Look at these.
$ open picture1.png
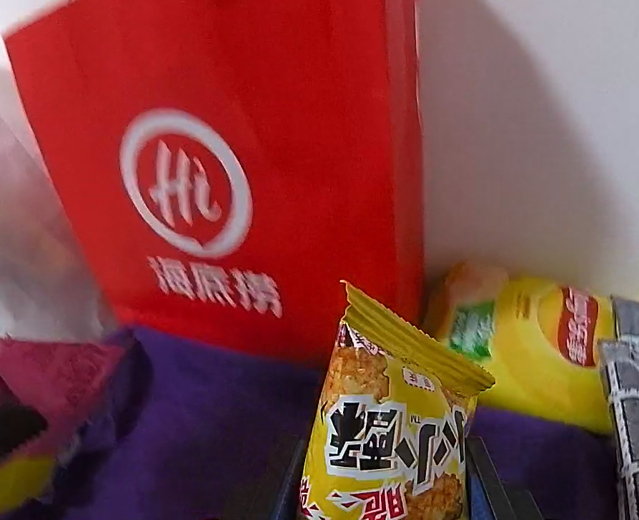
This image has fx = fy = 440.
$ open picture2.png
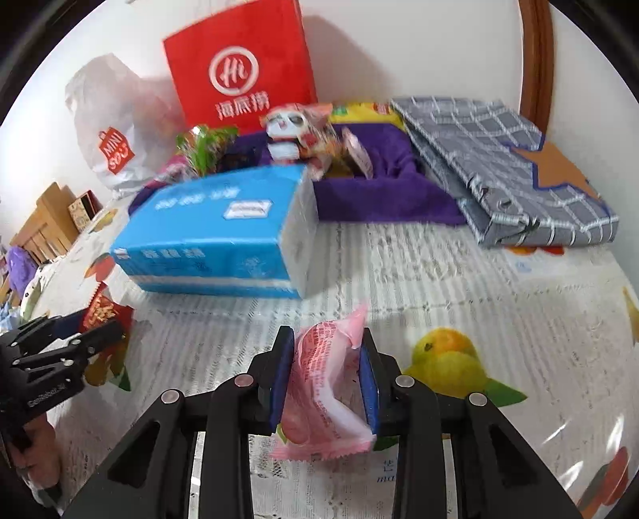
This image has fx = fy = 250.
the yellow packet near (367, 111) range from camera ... 0.34 m
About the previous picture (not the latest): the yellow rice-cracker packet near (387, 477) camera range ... 0.08 m
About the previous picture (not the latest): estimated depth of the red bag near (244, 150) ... 0.19 m
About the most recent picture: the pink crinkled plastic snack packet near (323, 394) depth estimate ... 0.09 m
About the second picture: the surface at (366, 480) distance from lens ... 0.08 m
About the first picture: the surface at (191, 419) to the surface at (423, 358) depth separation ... 0.18 m
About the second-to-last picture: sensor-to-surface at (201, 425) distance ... 0.27 m
